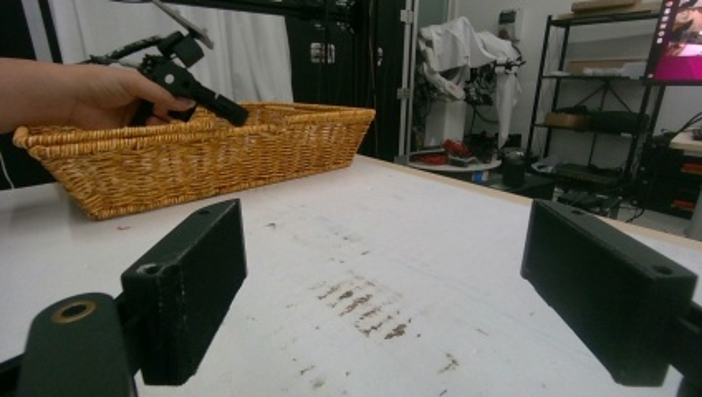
Q: So how far away from us is the point at (562,47) in this picture? Use m. Format: JSON
A: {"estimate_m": 2.61}
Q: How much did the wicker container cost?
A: The photo can't tell me what it cost.
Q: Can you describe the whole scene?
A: A gripper with two black jaws is over a worn white table, and a hand at the left holds a black device above a woven basket. Behind the table are a light curtain, a black metal shelf unit and part of a lit screen. Some white fabric hangs in the background.
Q: The basket at (206,157) or the point at (656,182), farther from camera? Format: JSON
A: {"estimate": "point at (656,182)"}
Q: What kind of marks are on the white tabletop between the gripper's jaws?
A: Brown scuffs and short streaks
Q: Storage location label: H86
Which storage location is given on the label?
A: The storage location is H86.
Q: Could you work out the distance between the basket at (206,157) and the point at (434,60)? Use m. Format: JSON
A: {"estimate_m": 2.48}
